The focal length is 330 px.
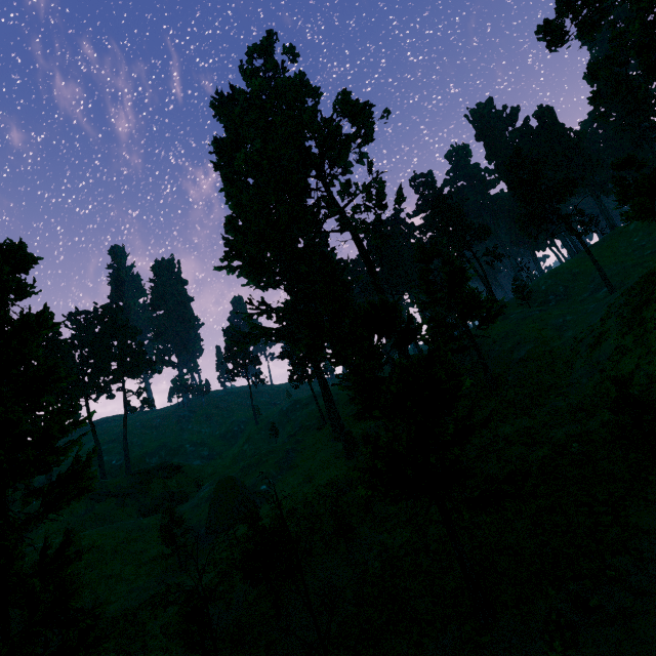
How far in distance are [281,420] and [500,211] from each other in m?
71.4

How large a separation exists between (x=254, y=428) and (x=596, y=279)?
68564 mm

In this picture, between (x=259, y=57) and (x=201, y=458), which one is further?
(x=201, y=458)

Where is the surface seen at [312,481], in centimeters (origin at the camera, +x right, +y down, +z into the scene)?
(-183, 1768, 3784)

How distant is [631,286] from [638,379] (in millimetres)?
13582

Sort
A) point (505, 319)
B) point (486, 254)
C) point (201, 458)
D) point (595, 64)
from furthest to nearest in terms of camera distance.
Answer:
point (201, 458) > point (486, 254) > point (505, 319) > point (595, 64)

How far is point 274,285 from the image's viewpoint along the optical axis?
59906mm

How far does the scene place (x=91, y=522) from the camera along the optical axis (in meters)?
45.5

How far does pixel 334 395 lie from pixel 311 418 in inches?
342

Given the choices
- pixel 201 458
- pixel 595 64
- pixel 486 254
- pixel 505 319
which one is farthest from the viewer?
pixel 201 458

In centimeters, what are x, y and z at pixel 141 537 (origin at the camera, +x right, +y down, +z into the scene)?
(-2232, 2514, 3934)

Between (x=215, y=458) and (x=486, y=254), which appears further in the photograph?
(x=215, y=458)

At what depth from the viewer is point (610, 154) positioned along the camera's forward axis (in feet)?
243

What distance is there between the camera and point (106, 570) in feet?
114

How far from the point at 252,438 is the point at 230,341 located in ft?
96.6

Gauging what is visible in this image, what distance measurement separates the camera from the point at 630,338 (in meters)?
21.0

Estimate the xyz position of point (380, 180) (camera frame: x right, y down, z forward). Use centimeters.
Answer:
(633, -1763, 3931)

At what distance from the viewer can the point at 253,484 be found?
40.5 meters

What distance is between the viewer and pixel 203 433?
79188 mm

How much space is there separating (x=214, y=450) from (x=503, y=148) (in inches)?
3656

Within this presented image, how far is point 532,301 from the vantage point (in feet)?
186

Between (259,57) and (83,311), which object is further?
(83,311)

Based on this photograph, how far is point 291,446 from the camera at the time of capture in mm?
51281
